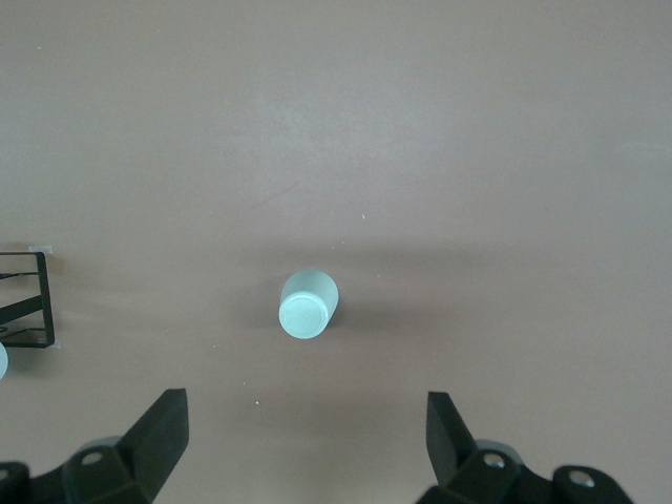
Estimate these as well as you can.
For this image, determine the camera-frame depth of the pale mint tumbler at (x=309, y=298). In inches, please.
17.8in
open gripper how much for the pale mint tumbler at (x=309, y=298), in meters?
0.065m
